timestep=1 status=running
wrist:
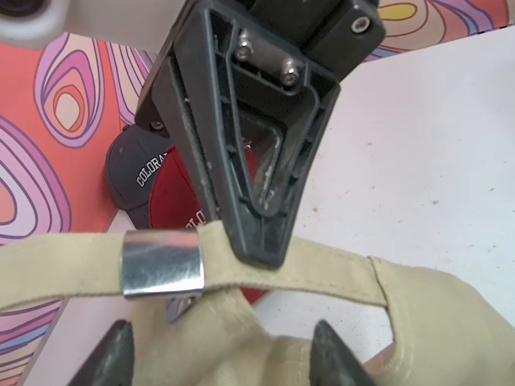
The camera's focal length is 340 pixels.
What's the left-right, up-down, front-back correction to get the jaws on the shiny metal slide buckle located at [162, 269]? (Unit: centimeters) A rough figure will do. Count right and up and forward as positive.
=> -1, +2, +0
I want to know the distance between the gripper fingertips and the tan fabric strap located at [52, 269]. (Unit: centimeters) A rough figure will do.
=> 5
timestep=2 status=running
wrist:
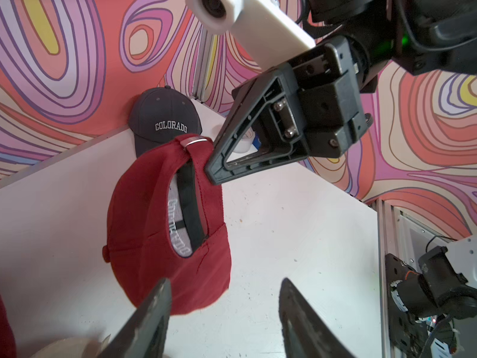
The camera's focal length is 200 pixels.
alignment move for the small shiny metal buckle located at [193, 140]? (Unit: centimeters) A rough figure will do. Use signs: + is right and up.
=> -2, +4
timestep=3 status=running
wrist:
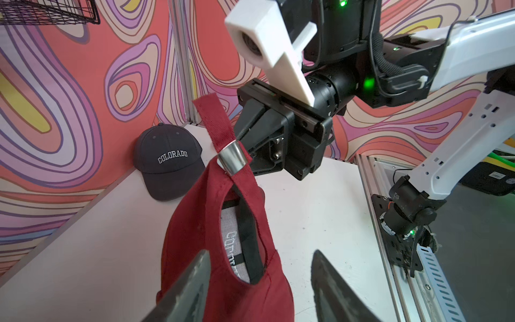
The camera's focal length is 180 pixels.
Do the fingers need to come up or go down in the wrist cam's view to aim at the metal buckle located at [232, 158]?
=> up
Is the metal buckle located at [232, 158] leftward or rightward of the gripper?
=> left
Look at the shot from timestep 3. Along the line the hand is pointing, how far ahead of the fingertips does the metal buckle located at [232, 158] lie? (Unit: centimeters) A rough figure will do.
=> 6
